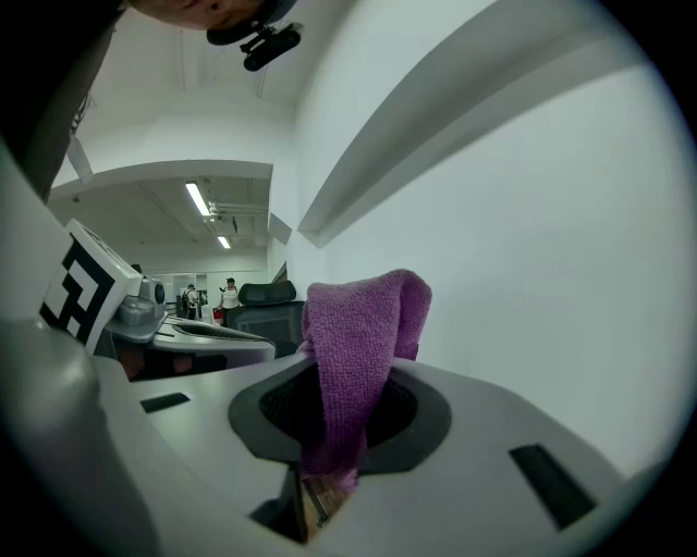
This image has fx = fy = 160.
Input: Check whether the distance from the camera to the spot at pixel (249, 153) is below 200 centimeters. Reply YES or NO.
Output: YES.
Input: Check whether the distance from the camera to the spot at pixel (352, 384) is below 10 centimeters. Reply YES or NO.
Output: YES.
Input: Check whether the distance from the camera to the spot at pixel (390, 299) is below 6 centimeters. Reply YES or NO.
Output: NO.
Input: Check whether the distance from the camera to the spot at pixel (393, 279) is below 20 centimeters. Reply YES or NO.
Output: YES.
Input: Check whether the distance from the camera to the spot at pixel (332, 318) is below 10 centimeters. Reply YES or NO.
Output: YES.
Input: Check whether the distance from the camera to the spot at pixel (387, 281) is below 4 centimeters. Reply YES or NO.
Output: NO.
